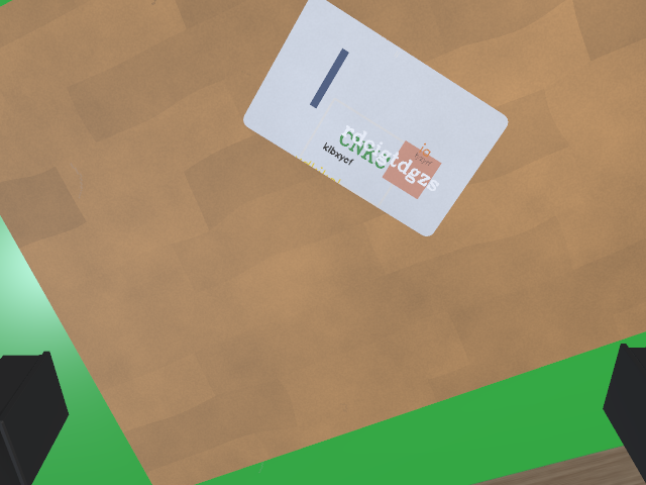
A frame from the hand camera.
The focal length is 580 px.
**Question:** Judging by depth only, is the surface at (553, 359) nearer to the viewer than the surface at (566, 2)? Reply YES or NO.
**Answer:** NO

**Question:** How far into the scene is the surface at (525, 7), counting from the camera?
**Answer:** 20.6 cm

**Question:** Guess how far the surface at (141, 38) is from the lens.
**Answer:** 21.8 cm

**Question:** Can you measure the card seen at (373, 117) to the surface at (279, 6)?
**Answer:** 5.3 cm

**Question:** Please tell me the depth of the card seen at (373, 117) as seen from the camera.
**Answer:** 21.8 cm

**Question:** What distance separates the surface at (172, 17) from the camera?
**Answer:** 21.5 cm

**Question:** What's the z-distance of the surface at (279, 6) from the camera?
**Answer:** 21.1 cm

